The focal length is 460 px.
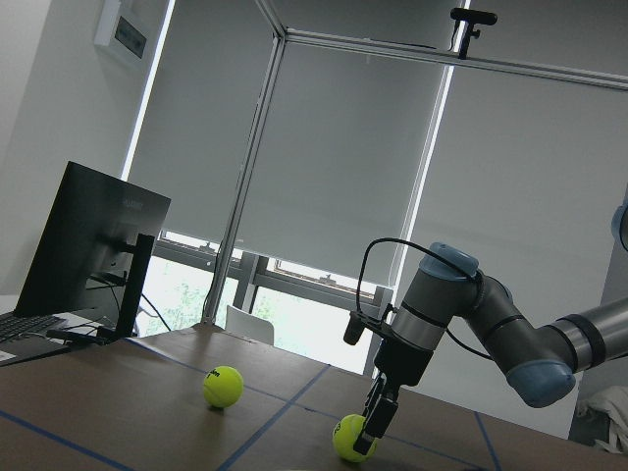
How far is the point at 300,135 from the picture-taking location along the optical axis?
2603 millimetres

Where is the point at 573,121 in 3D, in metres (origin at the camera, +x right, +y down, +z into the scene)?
(1.296, -0.581, 2.270)

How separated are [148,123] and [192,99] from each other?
32.2 centimetres

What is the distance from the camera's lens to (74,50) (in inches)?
86.41

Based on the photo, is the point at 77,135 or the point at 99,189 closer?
the point at 99,189

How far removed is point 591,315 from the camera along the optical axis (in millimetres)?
670

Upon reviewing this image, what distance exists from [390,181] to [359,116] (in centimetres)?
40.5

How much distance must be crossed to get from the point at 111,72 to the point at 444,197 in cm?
191.2

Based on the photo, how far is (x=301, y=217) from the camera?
8.474 ft

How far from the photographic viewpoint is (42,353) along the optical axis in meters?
0.904

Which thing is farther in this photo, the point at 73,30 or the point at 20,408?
the point at 73,30

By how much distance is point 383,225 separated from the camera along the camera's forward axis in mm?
2495

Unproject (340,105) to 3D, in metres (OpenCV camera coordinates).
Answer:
(0.151, -0.744, 2.570)

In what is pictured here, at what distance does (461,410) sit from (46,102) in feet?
7.099

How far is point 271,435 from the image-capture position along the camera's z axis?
0.717m

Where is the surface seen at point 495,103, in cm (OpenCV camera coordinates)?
(93.2, -69.0, 234.7)

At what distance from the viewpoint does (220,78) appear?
9.170 feet

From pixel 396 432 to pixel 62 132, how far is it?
215.1 centimetres

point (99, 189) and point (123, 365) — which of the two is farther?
point (99, 189)

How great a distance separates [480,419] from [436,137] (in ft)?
5.323

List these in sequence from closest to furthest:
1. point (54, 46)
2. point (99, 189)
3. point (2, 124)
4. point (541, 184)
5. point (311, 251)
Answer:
point (99, 189) → point (2, 124) → point (54, 46) → point (541, 184) → point (311, 251)

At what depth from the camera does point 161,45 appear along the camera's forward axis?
2.855 m

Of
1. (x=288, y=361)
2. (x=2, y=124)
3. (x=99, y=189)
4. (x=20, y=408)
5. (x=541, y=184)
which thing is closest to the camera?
(x=20, y=408)
